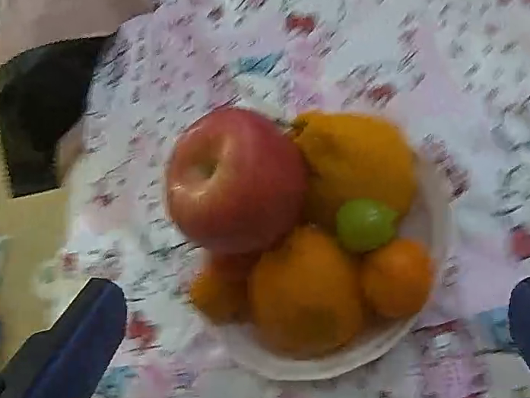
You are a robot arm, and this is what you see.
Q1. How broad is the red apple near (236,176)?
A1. Approximately 78 millimeters.

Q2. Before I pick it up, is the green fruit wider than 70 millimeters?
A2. No.

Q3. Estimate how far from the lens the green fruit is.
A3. Approximately 262 millimeters.

